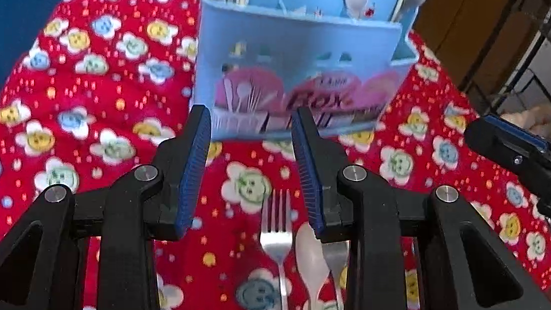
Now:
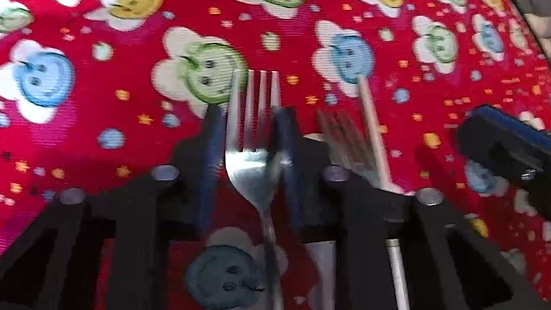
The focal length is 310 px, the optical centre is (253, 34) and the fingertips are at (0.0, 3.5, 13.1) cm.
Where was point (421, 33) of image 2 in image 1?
[386, 159]
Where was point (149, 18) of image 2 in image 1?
[217, 158]
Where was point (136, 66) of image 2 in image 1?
[210, 184]
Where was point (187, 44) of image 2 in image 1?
[239, 172]
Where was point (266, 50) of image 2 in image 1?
[282, 177]
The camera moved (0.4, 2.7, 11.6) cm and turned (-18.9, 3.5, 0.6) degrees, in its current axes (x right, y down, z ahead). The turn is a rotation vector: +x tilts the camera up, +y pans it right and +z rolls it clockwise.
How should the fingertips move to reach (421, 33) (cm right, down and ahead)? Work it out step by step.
Same point in image 1: (386, 159)
Lens distortion: too large to triangulate
Depth by eye ≈ 17.5 cm
Right of the camera ≈ 10.6 cm
Down from the camera ≈ -0.1 cm
Offset = (right, down, depth) − fingertips = (10.6, -0.1, 17.5) − (0.0, 3.5, 13.1) = (10.6, -3.6, 4.4) cm
Would closing now pinch that exact spot? no
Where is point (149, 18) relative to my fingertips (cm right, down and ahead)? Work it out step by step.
Same point in image 1: (217, 158)
Lens distortion: small
Without the rotation = (217, 158) rotated by (18.9, -3.5, -0.6) degrees = (201, 51)
Parallax in x = 201 − 149 = 52 px
Pixels from centre = 201 − 253 = -52 px
Depth = (focal length × move right − pixels from centre × move ahead) / parallax = (310 × 0.4 − (-52) × 11.6) / 52 = (124 − (-603.2)) / 52 = 727.2 / 52 = 14.0 cm
Right of the camera ≈ -4.9 cm
Down from the camera ≈ -0.7 cm
Offset = (right, down, depth) − fingertips = (-4.9, -0.7, 14.0) − (0.0, 3.5, 13.1) = (-4.9, -4.2, 0.9) cm
Would closing now pinch that exact spot? no
